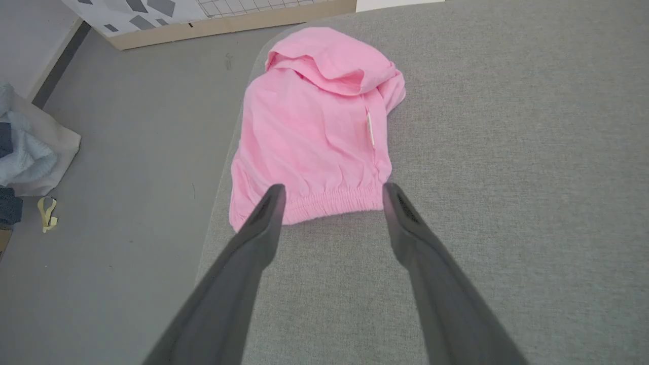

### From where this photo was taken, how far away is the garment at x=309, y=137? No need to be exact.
Roughly 8 inches

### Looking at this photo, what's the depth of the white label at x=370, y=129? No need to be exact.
Roughly 8 inches

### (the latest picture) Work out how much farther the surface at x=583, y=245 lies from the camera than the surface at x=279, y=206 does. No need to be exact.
Roughly 3 inches

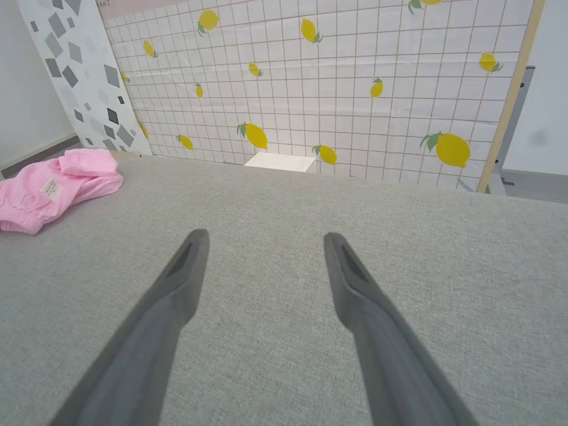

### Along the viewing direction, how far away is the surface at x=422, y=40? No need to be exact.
Roughly 27 inches

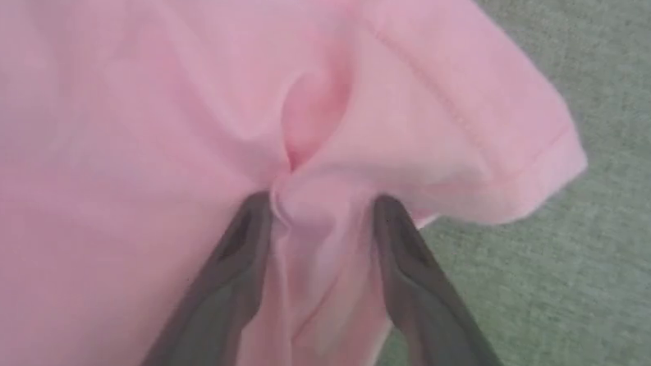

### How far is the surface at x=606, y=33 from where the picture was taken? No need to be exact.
Roughly 4 inches

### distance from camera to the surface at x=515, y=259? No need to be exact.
Roughly 4 inches

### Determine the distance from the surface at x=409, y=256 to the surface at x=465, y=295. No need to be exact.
Roughly 1 inch

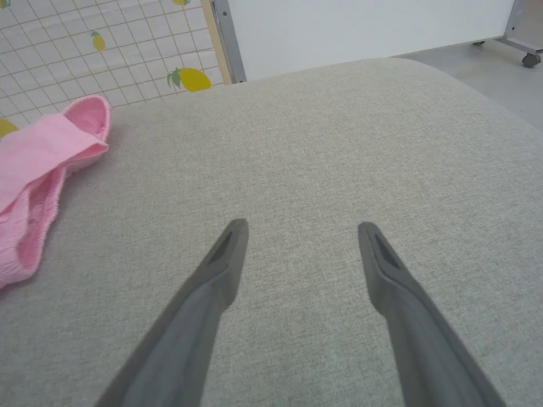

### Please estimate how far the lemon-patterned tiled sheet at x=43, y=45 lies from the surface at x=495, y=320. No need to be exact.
Roughly 40 inches

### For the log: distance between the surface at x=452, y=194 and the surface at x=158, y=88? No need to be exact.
Roughly 34 inches

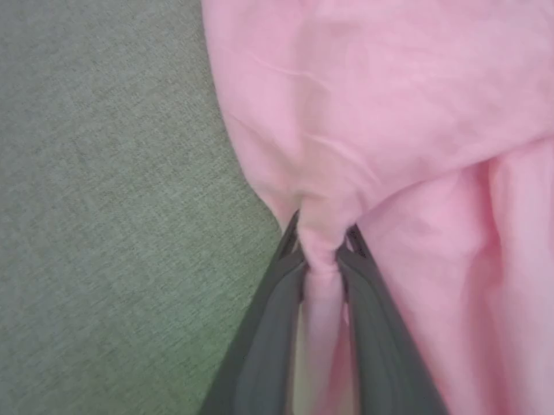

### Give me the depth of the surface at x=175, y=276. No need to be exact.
Roughly 4 inches

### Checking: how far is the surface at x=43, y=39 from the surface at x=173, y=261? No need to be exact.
Roughly 5 inches

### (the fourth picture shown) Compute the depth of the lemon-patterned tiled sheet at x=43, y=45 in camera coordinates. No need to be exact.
Roughly 28 inches

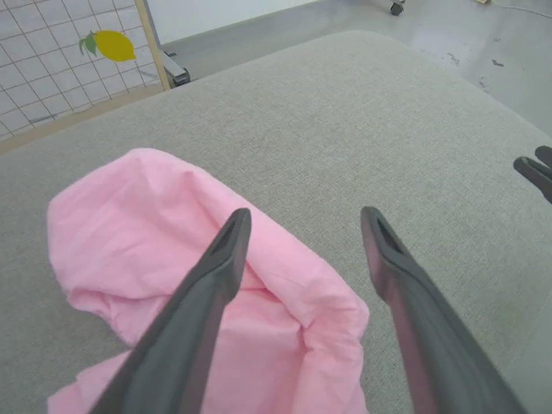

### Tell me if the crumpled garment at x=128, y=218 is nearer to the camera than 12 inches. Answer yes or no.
Yes

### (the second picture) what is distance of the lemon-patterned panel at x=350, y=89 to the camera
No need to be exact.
Roughly 32 inches

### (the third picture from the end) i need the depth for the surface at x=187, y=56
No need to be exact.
Roughly 32 inches

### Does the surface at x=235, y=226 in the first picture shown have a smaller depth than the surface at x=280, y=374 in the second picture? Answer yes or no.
No

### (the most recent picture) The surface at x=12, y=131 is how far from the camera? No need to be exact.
Roughly 28 inches

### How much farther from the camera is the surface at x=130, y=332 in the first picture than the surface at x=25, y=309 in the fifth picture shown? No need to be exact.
21 inches

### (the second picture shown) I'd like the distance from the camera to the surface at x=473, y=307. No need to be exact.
Roughly 9 inches

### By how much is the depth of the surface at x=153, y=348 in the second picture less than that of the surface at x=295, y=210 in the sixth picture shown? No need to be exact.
8 inches

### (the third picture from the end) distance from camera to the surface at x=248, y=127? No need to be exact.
Roughly 11 inches

